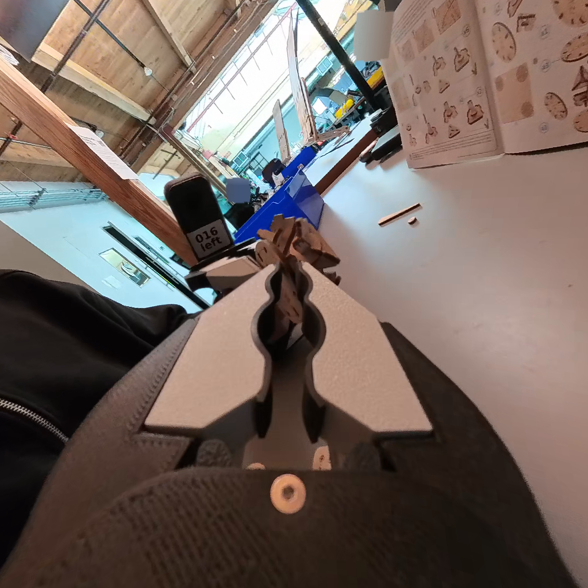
I need to know: is the open instruction booklet at 528,52 nearer the camera than the spot at pixel 54,33 is?
A) No B) Yes

B)

Is it the small wooden stick at 399,214 or the spot at pixel 50,385 that's farther from the camera?
A) the spot at pixel 50,385 B) the small wooden stick at 399,214

B)

Depth of the spot at pixel 375,312 from the viewer?
A) 10.0 inches B) 17.6 inches C) 5.7 inches D) 3.2 inches

A)

